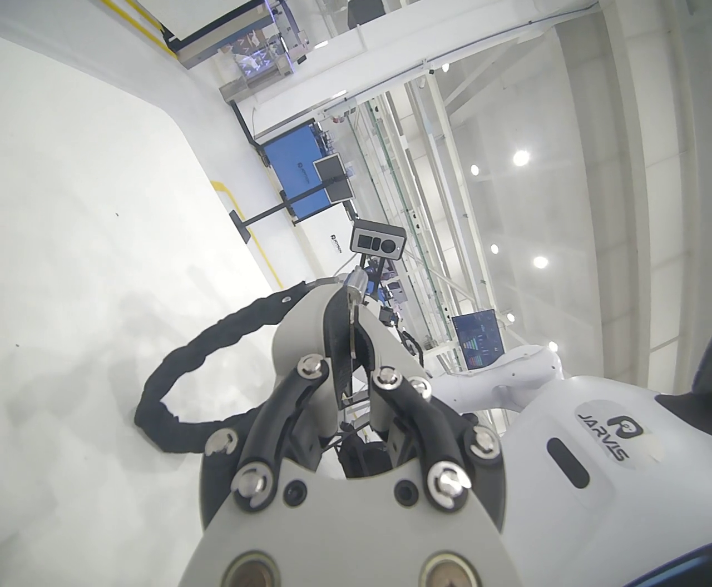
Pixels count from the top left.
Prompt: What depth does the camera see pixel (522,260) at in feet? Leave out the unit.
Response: 16.2

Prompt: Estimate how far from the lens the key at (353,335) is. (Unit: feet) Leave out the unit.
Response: 0.4

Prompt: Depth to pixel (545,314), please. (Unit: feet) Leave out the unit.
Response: 16.6

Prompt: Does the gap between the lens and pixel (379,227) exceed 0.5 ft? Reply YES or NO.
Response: YES

